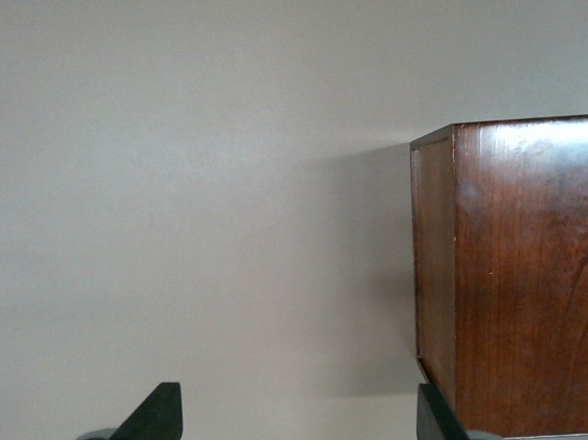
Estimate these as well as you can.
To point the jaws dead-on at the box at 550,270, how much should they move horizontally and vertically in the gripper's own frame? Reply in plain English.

Translate 24 cm right and 2 cm up.

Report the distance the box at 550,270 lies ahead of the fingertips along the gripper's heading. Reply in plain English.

Roughly 25 cm ahead of the tips.

